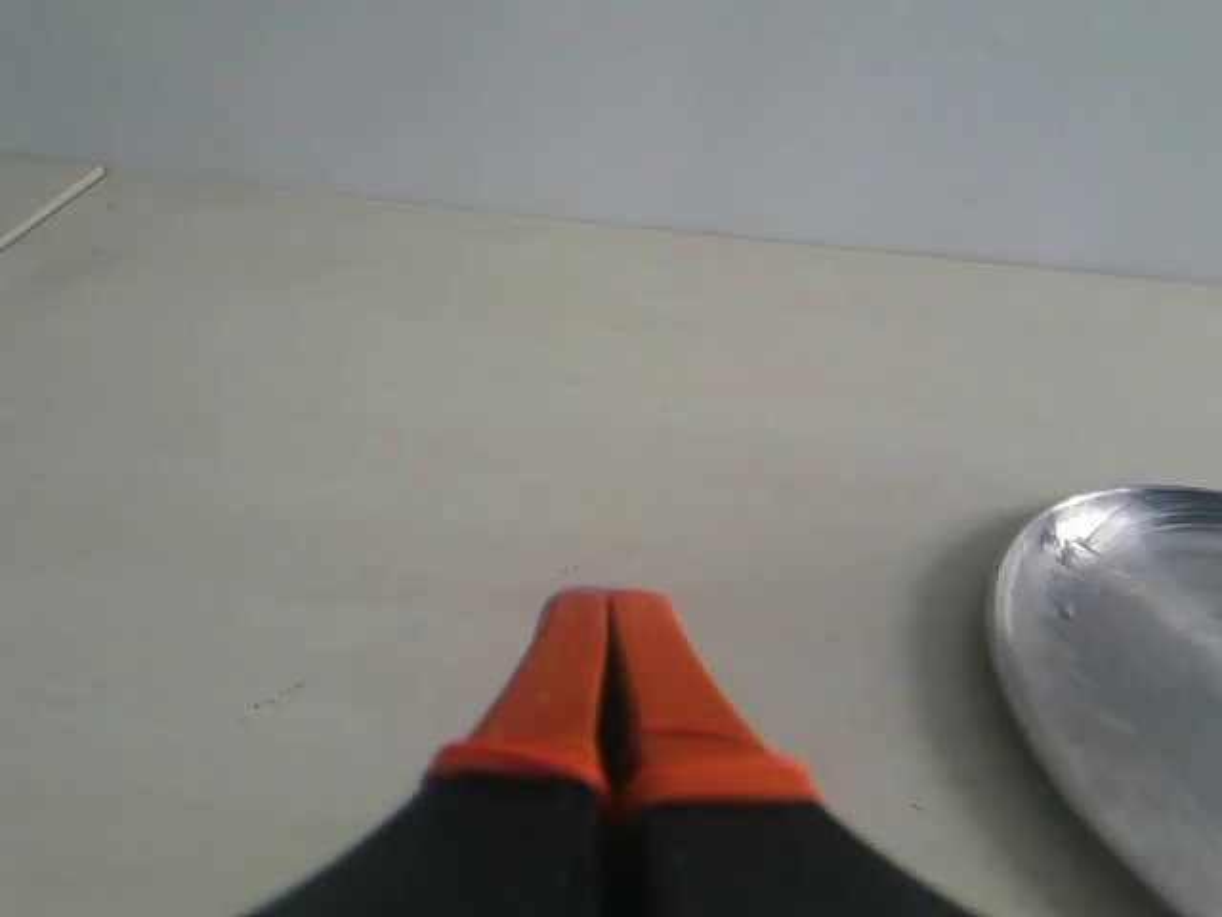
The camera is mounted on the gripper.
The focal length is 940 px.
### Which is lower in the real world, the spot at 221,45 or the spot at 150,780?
The spot at 150,780

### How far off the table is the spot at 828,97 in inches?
4 inches

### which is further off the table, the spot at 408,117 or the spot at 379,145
The spot at 408,117

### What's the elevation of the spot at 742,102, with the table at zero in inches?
4 inches

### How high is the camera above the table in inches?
10 inches

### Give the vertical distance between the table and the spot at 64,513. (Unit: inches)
0 inches

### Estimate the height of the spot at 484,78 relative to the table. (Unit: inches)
4 inches

